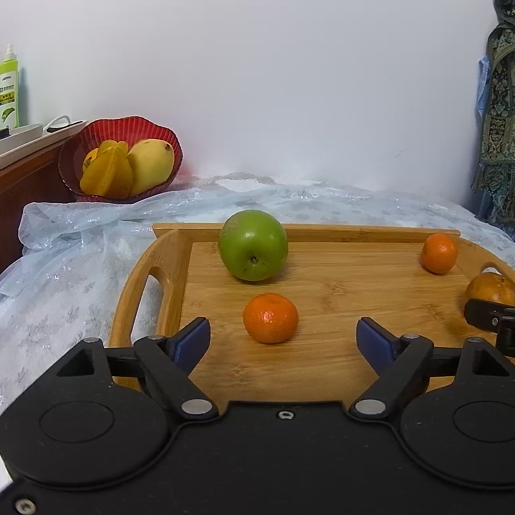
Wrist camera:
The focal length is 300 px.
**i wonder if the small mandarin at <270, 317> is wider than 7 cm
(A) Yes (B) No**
B

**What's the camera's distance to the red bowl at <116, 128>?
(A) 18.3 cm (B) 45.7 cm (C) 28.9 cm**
B

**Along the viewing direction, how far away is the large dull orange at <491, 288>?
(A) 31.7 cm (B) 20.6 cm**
B

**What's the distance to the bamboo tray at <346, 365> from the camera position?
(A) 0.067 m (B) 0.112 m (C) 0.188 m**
C

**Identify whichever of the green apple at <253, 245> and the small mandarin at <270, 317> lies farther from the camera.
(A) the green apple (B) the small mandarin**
A

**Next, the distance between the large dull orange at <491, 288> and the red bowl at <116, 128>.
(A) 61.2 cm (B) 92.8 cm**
A

